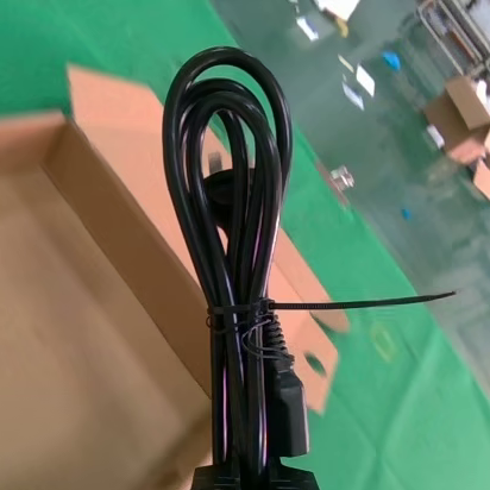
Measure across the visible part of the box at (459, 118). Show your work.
True span: about 60.3 cm
Endpoints: (442, 94), (485, 154)
Span in pixels = sqrt((485 - 442)^2 + (154 - 94)^2) = 74 px
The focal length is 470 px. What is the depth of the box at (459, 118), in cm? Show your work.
Depth = focal length * true span / span in pixels = 470 * 60.3 / 74 = 383.0 cm
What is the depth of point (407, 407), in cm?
52.0
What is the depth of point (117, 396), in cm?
30.7
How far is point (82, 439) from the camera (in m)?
0.280
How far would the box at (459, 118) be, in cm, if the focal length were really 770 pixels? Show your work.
Depth = focal length * true span / span in pixels = 770 * 60.3 / 74 = 627.4 cm
